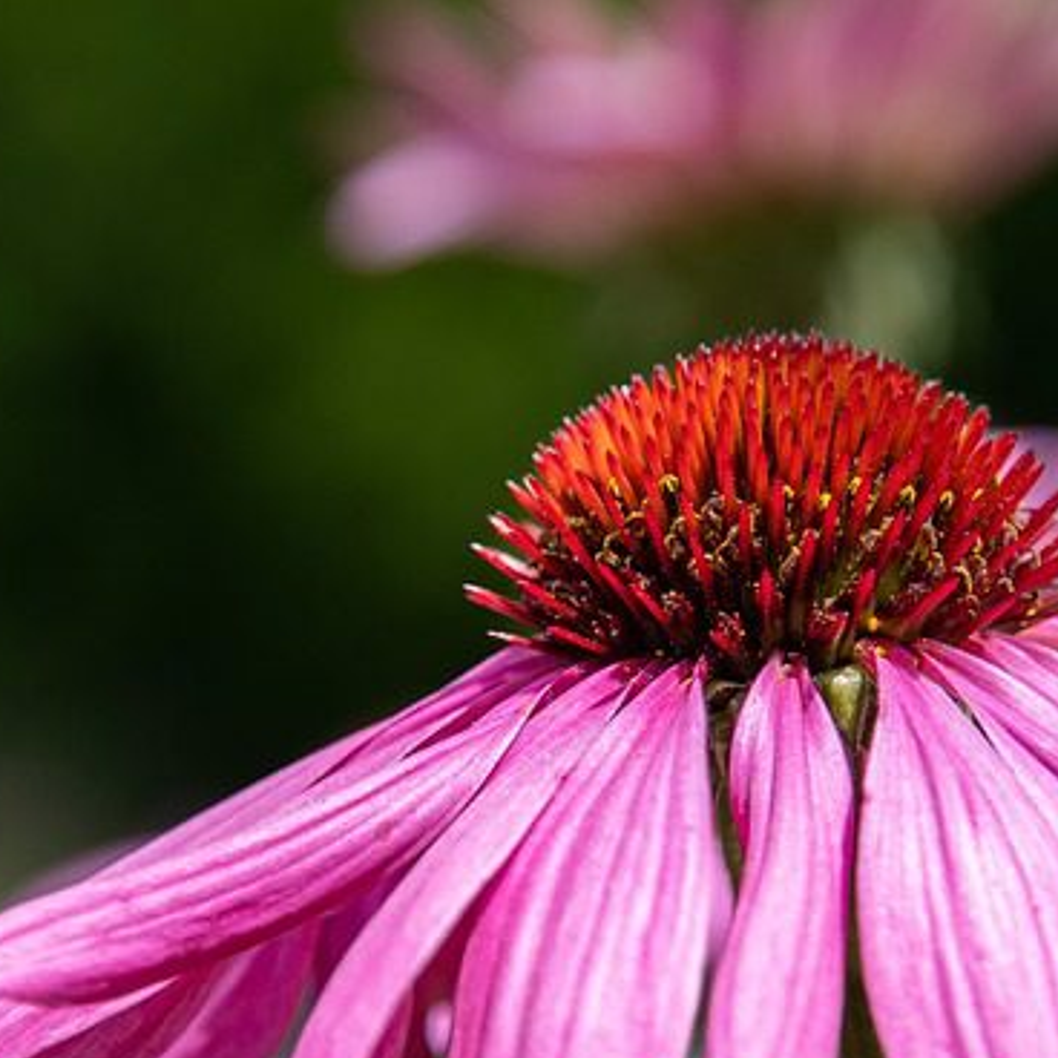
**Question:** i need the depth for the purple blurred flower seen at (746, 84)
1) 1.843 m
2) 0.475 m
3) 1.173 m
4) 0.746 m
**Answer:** 2

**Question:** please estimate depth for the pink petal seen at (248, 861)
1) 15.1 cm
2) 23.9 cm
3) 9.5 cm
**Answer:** 2

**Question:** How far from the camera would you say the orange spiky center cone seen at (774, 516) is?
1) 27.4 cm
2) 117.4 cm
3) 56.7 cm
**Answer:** 1

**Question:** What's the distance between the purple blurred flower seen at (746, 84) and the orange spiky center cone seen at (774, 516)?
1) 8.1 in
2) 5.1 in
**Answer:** 1

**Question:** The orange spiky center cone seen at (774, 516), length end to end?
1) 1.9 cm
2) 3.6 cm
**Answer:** 2

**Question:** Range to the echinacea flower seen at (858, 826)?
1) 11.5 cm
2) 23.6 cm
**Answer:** 2

